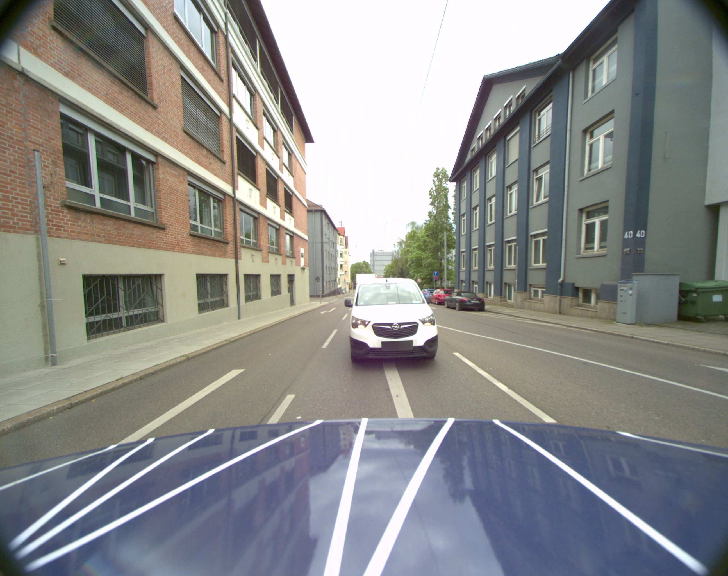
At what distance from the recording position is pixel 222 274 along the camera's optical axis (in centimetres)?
1154

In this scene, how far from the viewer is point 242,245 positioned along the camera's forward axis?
13954 mm

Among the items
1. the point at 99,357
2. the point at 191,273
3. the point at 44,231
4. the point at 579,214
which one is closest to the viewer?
the point at 44,231

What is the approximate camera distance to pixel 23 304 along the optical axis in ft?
15.9

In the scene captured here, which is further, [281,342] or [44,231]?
[281,342]

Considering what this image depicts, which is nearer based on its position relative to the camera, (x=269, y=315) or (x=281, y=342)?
(x=281, y=342)

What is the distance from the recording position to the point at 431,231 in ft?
133

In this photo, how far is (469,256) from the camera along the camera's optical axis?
2542 cm

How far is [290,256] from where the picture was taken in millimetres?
22820

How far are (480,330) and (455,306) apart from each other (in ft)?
27.2

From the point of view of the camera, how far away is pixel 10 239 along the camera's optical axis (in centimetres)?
469

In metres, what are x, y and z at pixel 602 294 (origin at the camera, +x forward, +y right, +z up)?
(11.16, 10.36, -0.16)

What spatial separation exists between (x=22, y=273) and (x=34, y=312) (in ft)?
2.49

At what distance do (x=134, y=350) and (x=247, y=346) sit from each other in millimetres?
2828

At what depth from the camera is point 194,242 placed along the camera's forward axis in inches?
384

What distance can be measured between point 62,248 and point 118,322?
2286 millimetres

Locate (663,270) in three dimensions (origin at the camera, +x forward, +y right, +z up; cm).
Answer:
(998, 1162, 80)

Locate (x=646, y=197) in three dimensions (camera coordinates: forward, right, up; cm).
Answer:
(969, 1063, 352)

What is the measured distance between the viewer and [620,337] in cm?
847

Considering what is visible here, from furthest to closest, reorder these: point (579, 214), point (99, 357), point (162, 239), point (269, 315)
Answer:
1. point (269, 315)
2. point (579, 214)
3. point (162, 239)
4. point (99, 357)

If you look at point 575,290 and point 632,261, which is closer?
point 632,261

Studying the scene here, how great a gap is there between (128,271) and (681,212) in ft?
62.2

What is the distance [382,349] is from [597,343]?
741cm
